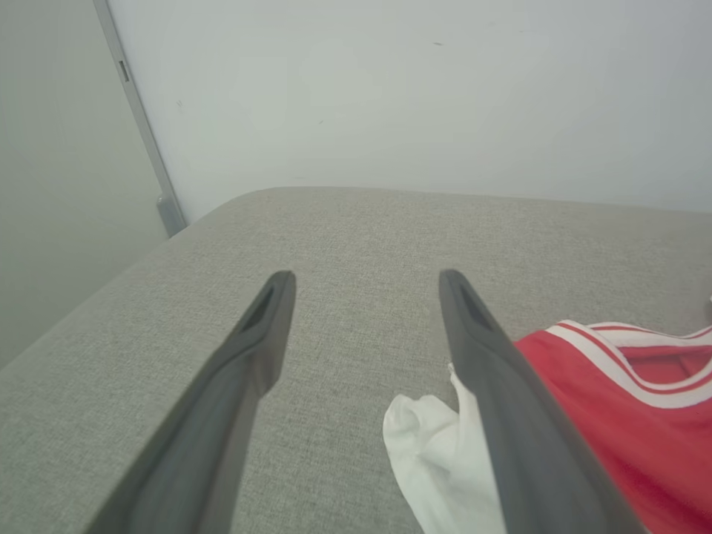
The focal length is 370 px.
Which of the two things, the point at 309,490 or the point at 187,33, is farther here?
the point at 187,33

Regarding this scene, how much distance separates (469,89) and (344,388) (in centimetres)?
51.7

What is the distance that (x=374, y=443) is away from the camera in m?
0.20

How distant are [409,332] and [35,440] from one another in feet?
0.81

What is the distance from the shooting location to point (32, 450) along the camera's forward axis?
0.22 meters

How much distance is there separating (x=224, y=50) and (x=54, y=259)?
0.48 m

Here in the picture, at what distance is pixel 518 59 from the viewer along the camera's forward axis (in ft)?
1.66

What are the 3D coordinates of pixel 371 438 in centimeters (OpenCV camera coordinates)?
(0.8, 9.4, 20.0)

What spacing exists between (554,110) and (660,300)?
393 mm

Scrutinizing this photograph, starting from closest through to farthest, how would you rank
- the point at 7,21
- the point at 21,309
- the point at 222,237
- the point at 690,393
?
the point at 690,393, the point at 222,237, the point at 7,21, the point at 21,309

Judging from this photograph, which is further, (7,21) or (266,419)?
(7,21)

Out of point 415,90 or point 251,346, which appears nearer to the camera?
point 251,346

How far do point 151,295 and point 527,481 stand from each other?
13.85 inches

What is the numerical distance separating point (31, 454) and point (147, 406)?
0.234 feet

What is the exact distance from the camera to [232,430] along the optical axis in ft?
0.23

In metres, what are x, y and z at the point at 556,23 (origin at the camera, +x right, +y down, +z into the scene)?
(0.279, -0.341, 0.466)

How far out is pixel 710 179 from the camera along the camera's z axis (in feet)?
1.65

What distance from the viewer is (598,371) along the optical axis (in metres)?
0.19

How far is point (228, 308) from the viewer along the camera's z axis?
30.0cm

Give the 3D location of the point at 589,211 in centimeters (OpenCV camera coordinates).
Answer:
(25.9, -6.1, 38.2)

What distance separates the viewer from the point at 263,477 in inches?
7.59

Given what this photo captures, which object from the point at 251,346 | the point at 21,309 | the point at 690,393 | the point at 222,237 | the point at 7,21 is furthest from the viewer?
the point at 21,309

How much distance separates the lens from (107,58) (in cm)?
68.5
